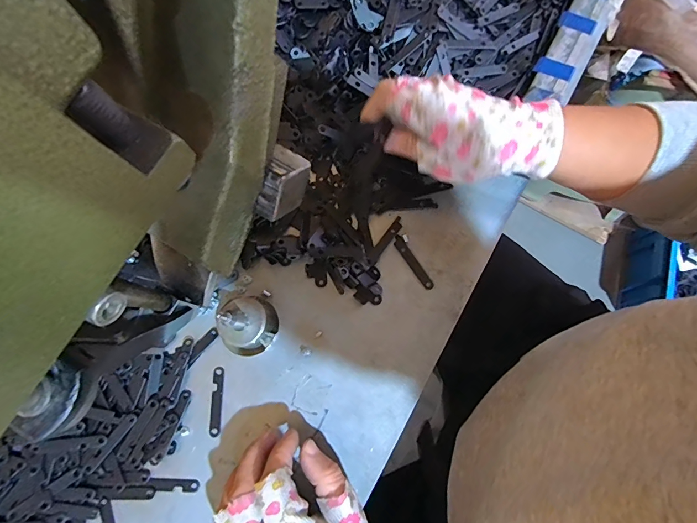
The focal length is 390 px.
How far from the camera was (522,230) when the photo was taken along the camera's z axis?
45.71 inches

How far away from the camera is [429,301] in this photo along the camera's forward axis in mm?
324

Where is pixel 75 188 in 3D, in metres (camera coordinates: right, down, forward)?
(-0.055, -0.015, 0.082)

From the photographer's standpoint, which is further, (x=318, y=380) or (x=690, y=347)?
(x=318, y=380)

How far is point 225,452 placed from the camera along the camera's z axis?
310mm

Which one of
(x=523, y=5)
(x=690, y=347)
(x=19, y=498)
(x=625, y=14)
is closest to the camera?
(x=690, y=347)

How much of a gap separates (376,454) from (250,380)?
0.378 feet

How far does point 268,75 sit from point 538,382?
0.957ft

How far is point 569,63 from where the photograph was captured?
13.54 inches

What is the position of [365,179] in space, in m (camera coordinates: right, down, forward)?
(0.016, -0.074, 0.350)

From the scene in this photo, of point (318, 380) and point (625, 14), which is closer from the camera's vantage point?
point (318, 380)

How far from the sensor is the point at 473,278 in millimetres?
325

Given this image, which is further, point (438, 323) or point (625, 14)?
point (625, 14)

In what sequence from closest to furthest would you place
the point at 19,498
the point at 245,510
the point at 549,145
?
1. the point at 245,510
2. the point at 549,145
3. the point at 19,498

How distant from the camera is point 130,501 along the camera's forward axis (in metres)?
0.31

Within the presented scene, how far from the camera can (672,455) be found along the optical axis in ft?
0.60

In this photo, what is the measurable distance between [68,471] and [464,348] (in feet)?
1.31

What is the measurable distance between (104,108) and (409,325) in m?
0.27

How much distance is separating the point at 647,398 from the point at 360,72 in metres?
0.32

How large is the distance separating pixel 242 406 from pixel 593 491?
0.805 feet

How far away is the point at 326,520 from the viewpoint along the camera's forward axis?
255 millimetres

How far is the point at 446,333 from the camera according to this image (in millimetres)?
317

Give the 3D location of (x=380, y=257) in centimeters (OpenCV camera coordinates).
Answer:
(2.9, -0.4, 33.5)
